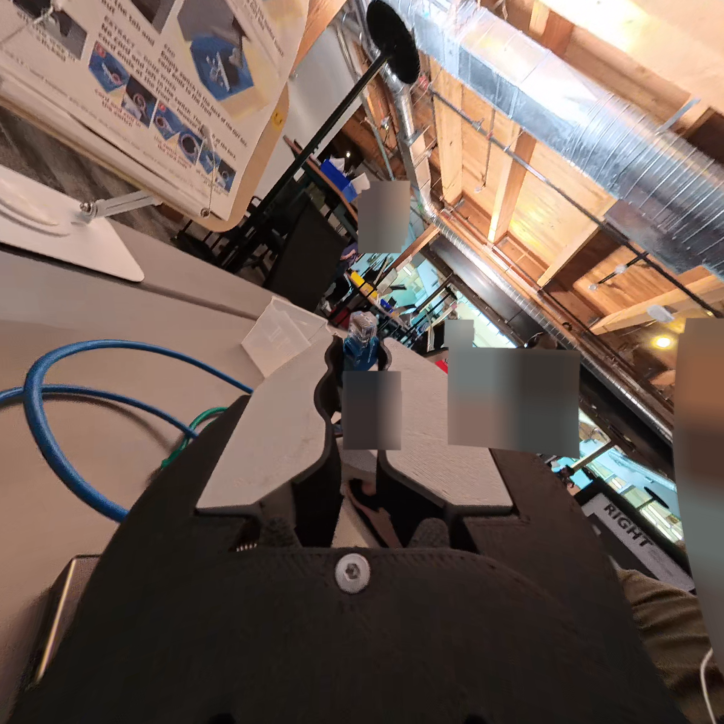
Out of point column 127, row 481 and point column 678, row 264, closest to the camera is point column 127, row 481.
Seen from the camera, point column 428, row 84 lies further off than point column 408, row 566 by about 337.3cm.
Along the camera's viewing axis, point column 546, row 96 is 209.2cm out.
